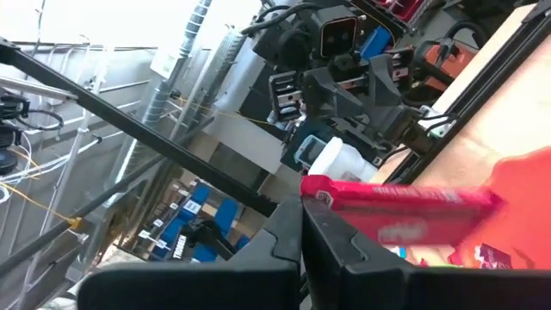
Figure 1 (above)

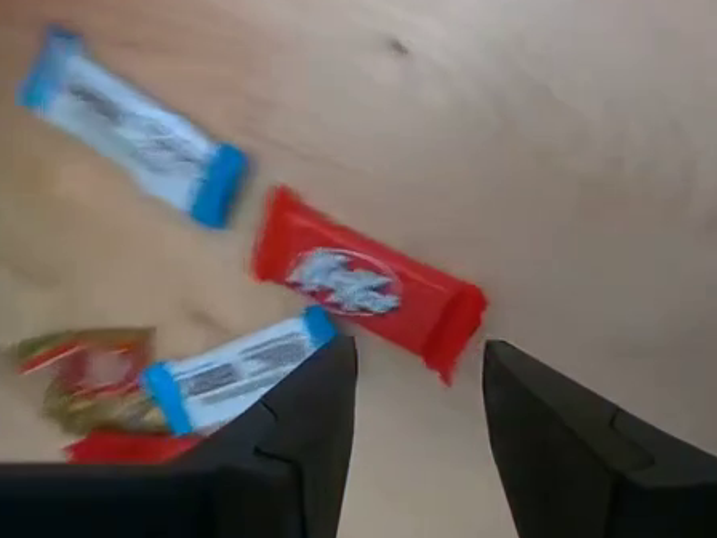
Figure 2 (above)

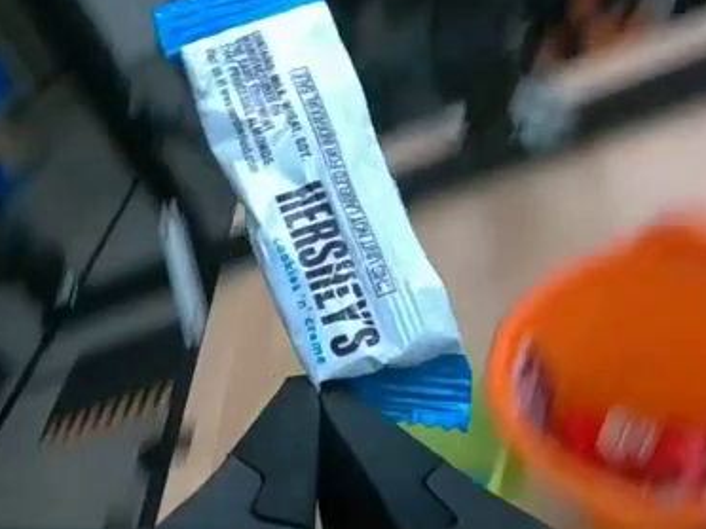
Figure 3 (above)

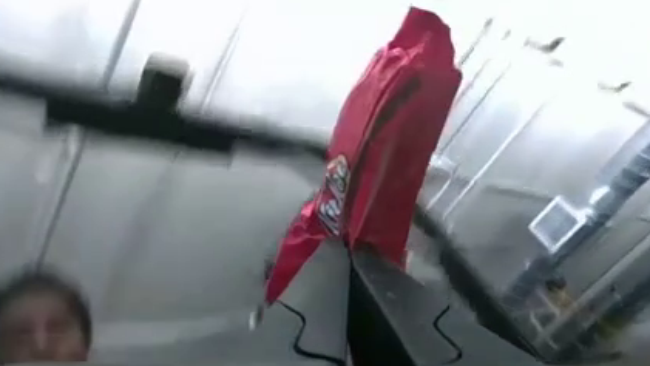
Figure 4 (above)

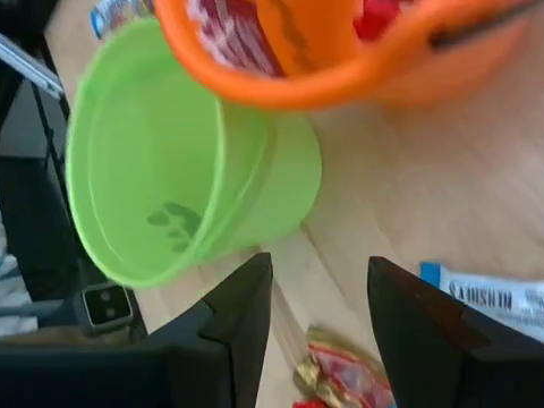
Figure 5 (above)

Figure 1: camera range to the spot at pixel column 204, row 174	73 cm.
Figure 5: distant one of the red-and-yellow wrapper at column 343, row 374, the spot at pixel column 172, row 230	The spot at pixel column 172, row 230.
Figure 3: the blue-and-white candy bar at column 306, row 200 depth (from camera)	11 cm.
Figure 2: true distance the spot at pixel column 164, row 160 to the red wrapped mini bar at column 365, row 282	9 cm.
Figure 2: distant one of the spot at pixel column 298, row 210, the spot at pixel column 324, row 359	The spot at pixel column 298, row 210.
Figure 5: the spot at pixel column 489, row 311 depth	19 cm.
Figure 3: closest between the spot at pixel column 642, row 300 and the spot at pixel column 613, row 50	The spot at pixel column 642, row 300.
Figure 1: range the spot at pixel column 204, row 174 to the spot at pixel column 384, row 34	352 cm.
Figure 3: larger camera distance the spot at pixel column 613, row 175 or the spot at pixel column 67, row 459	The spot at pixel column 67, row 459.
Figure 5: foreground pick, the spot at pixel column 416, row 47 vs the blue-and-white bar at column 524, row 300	The spot at pixel column 416, row 47.
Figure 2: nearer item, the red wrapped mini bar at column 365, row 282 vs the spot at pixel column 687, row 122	The spot at pixel column 687, row 122.
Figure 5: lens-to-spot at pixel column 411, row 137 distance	22 cm.
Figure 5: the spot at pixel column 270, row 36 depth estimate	19 cm.
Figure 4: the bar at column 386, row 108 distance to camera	10 cm.
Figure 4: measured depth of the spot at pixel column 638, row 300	427 cm.
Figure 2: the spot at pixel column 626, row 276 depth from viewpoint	17 cm.
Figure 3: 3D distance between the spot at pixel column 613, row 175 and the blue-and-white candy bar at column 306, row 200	56 cm.
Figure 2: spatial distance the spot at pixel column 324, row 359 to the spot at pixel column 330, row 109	11 cm.
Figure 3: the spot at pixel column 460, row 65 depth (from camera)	63 cm.
